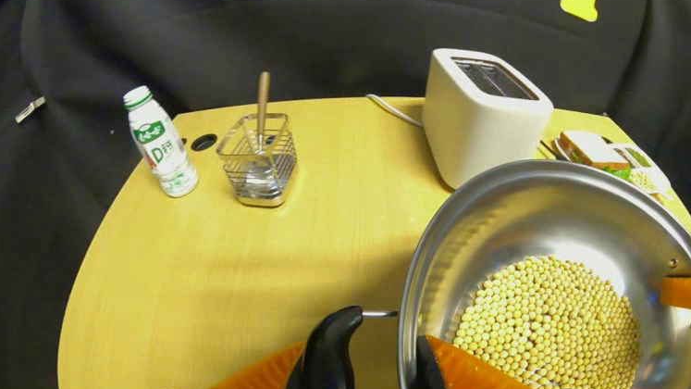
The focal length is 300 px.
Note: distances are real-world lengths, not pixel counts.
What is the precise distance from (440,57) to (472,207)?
1.118 feet

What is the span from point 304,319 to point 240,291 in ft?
0.281

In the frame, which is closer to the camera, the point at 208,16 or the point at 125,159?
the point at 208,16

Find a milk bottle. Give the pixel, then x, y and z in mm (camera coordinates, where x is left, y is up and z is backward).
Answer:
(160, 142), at (269, 88, -368)

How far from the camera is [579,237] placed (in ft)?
0.658

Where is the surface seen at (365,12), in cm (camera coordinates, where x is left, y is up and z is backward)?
(-3.4, 46.4, -55.4)

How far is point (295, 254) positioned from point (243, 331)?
0.124 metres

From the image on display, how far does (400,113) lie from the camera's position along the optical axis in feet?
1.876

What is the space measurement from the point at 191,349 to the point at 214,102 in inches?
25.95

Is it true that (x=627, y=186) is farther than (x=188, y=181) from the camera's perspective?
No

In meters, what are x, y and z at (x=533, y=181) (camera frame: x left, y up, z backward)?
(-0.133, 0.012, -0.184)

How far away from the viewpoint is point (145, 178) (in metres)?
0.477

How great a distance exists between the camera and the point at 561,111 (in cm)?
56.3

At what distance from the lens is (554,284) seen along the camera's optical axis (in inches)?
7.34

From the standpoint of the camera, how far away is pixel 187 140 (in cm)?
56.4

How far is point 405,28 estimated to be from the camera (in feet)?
1.918

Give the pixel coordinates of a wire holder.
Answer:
[258,163]

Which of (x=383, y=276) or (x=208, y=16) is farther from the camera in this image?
(x=208, y=16)

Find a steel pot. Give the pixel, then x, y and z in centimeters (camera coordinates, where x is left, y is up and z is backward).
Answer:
[569, 238], at (-19.2, -4.1, -20.3)

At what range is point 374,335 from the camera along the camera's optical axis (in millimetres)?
267
